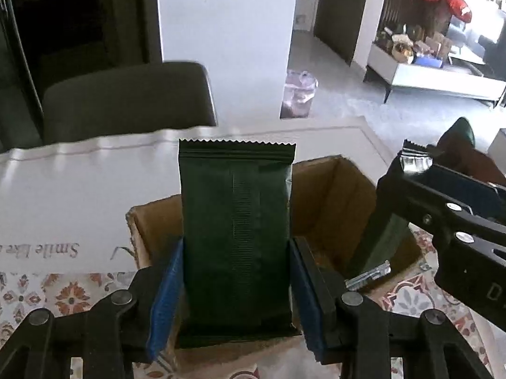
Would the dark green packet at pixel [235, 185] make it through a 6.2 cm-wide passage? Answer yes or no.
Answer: yes
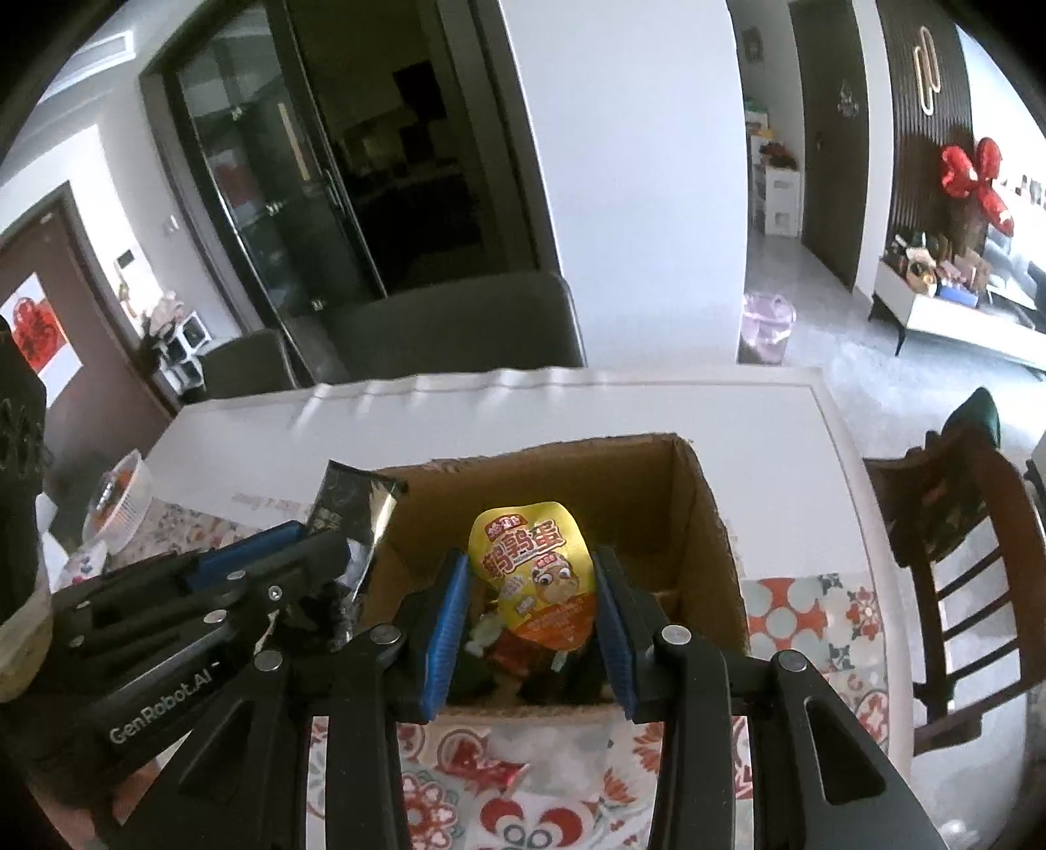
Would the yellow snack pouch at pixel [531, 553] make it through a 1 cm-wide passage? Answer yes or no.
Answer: no
